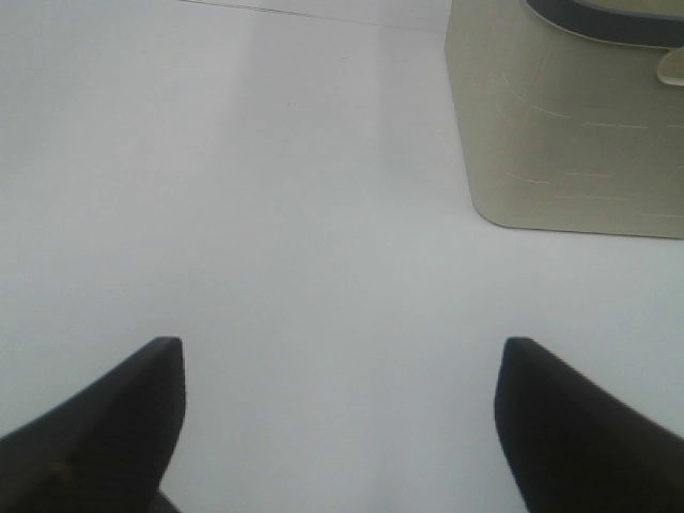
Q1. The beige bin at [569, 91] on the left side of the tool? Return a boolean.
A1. false

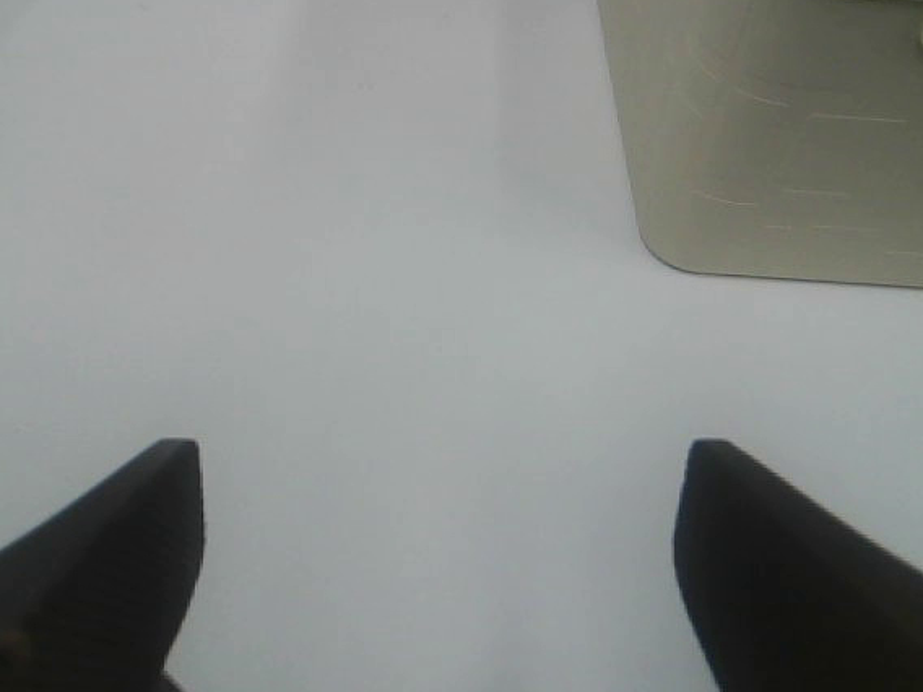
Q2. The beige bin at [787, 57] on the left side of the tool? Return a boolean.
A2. false

